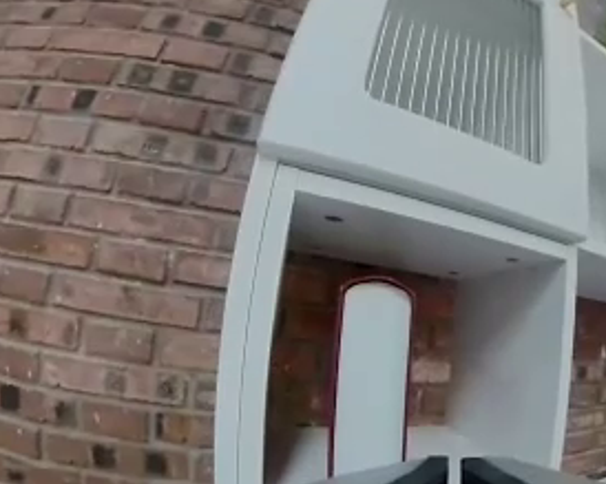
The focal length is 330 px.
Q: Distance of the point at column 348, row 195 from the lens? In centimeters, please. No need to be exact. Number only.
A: 25
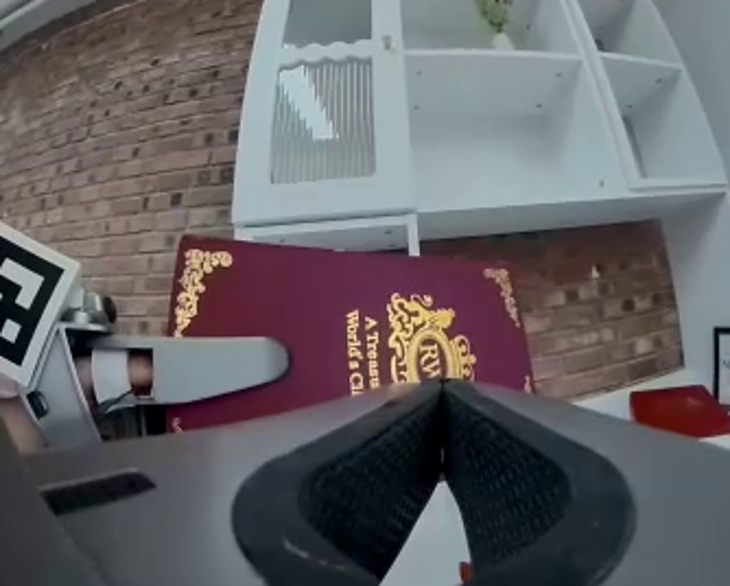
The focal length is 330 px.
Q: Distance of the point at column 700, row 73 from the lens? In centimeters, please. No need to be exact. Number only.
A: 46
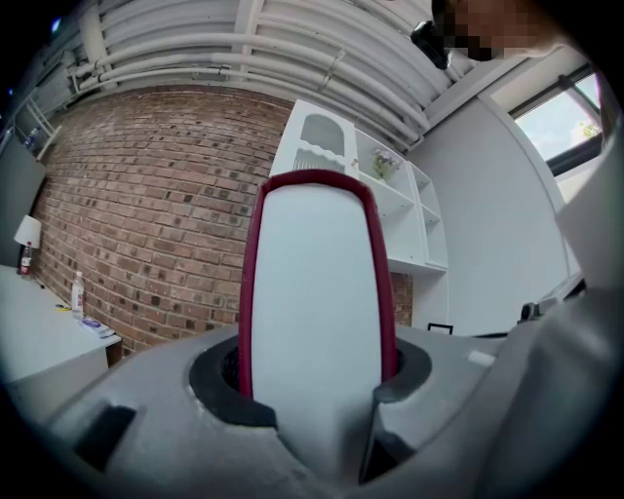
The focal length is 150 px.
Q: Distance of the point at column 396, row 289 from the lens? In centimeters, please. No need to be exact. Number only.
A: 88
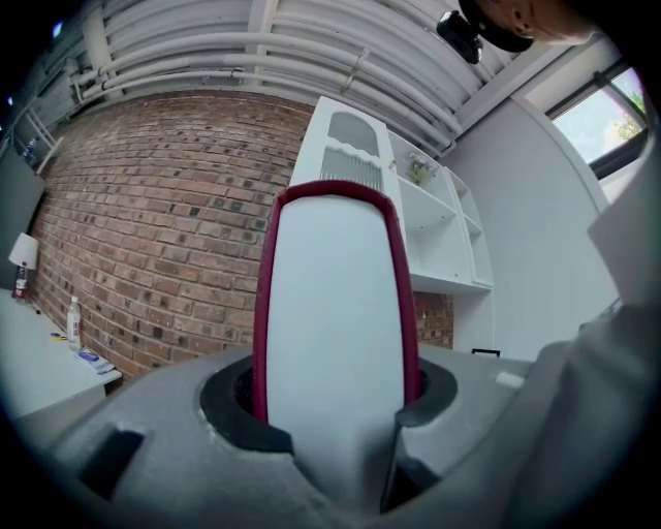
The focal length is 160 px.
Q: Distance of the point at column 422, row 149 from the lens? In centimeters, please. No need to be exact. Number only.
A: 124
